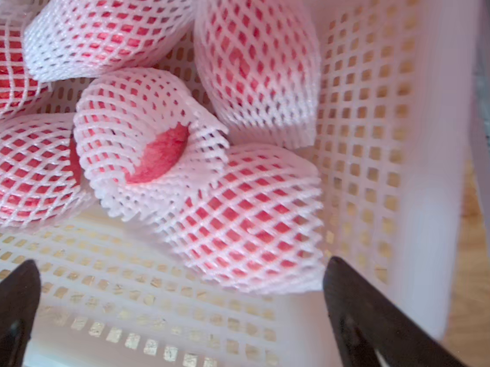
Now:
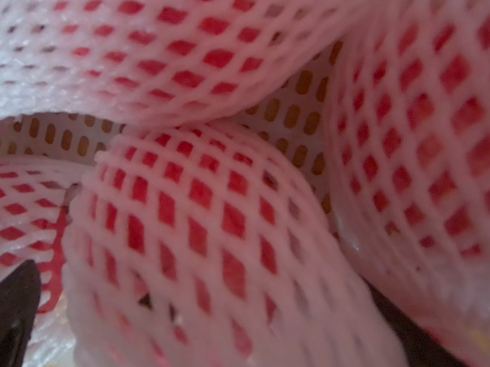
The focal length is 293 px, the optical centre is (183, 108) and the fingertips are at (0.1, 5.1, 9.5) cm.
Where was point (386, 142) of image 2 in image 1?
[218, 63]
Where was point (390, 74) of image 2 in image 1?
[211, 35]
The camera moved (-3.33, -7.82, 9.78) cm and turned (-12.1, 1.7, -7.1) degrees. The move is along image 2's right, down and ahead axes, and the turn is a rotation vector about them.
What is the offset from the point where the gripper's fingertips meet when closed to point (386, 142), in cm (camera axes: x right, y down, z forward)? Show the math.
Same point in image 1: (218, 63)
Lens distortion: small
Corrected for the turn = (218, 63) rotated by (12.1, -1.7, 7.1) degrees = (220, 1)
Shift in x = 220 − 386 = -166 px
Pixels from centre = 220 − 183 = 37 px
Depth = (focal length × move right − pixels from centre × move ahead) ÷ shift = (293 × (-3.33) − 37 × 9.78) ÷ (-166) = (-975.69 − 361.86) ÷ (-166) = -1337.55 ÷ (-166) = 8.1 cm
Right of the camera = (x − centre x) × depth ÷ focal length = (386 − 183) × 8.1 ÷ 293 = 5.6 cm
Down from the camera = (y − centre y) × depth ÷ focal length = (142 − 108) × 8.1 ÷ 293 = 0.9 cm
Offset = (right, down, depth) − fingertips = (5.6, 0.9, 8.1) − (0.1, 5.1, 9.5) = (5.5, -4.2, -1.4) cm
Between the fingers? no
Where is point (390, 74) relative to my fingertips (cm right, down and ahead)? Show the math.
Same point in image 1: (211, 35)
Lens distortion: small
Corrected for the turn = (211, 35) rotated by (12.1, -1.7, 7.1) degrees = (218, -31)
Shift in x = 218 − 390 = -172 px
Pixels from centre = 218 − 183 = 35 px
Depth = (focal length × move right − pixels from centre × move ahead) ÷ shift = (293 × (-3.33) − 35 × 9.78) ÷ (-172) = (-975.69 − 342.3) ÷ (-172) = -1317.99 ÷ (-172) = 7.7 cm
Right of the camera = (x − centre x) × depth ÷ focal length = (390 − 183) × 7.7 ÷ 293 = 5.4 cm
Down from the camera = (y − centre y) × depth ÷ focal length = (74 − 108) × 7.7 ÷ 293 = -0.9 cm
Offset = (right, down, depth) − fingertips = (5.4, -0.9, 7.7) − (0.1, 5.1, 9.5) = (5.3, -6.0, -1.8) cm
Between the fingers? no
